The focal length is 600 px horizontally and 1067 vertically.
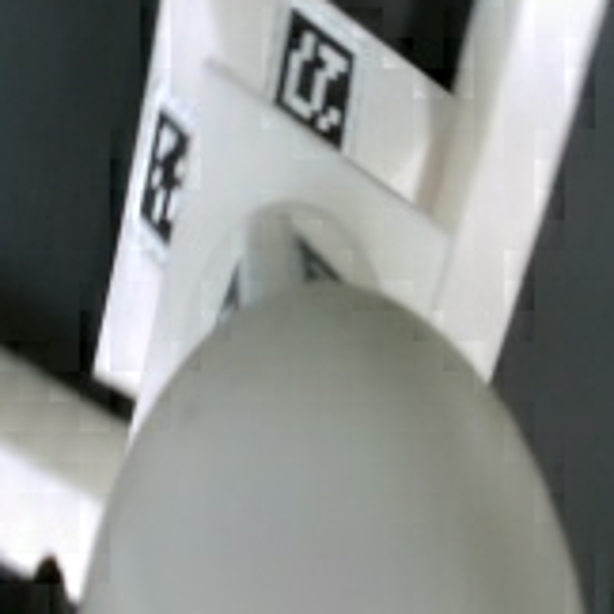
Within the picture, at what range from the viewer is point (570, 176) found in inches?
7.82

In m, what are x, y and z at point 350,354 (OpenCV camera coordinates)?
(0.005, 0.003, 0.065)

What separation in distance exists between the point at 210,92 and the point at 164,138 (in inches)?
2.14

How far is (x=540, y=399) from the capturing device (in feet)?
0.698

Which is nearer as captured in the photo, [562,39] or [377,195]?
[377,195]

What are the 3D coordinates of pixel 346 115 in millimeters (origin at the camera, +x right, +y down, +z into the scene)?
(11, -31, 170)

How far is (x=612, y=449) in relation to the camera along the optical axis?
0.219 m

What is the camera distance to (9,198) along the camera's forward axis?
18.3cm

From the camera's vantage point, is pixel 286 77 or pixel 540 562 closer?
pixel 540 562

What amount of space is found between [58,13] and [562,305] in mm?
170

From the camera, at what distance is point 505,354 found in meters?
0.208

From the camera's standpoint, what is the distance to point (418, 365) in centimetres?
6.6

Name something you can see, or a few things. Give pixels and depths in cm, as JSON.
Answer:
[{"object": "bulb", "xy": [324, 494], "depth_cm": 5.9}]

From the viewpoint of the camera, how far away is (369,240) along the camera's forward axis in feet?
0.426

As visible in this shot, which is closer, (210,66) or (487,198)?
(210,66)

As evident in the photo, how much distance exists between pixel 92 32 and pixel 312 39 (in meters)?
0.065

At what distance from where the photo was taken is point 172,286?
0.417 feet

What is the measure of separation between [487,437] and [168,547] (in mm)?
34
